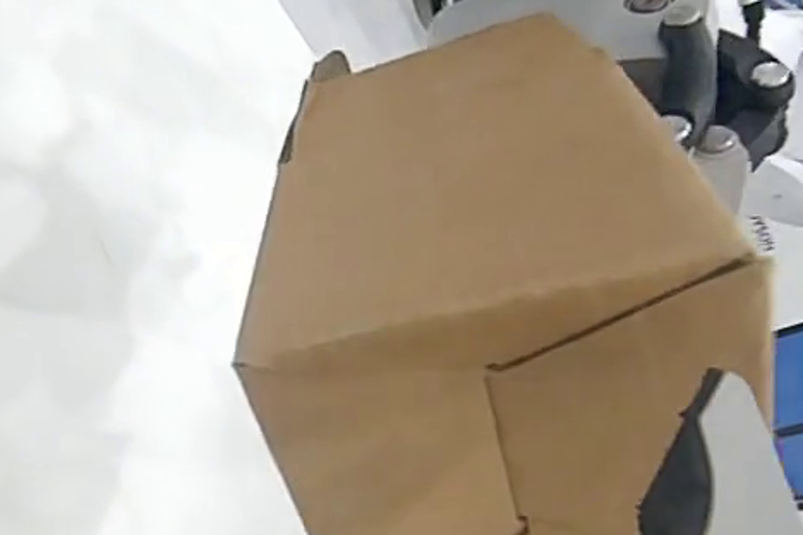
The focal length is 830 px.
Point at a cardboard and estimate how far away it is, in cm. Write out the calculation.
Pixel: (495, 295)
Opposite edges: (243, 387), (768, 271)
Size in the image = √((768 − 243)² + (387 − 271)²) = 538 px
Physical size ≈ 7.9 cm
Depth = focal length × physical size / size in the image = 830 × 7.9 / 538 = 12.2 cm
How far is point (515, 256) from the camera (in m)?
0.129
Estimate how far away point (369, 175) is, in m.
0.164
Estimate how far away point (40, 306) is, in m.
0.374
